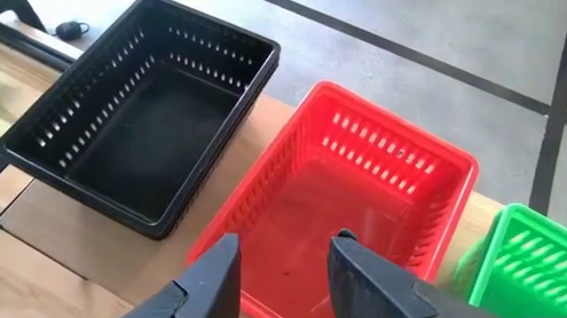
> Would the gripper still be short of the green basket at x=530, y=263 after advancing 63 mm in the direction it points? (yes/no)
Yes
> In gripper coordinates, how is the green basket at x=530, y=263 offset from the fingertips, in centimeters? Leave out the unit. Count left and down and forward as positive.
(-17.4, 7.8, 11.4)
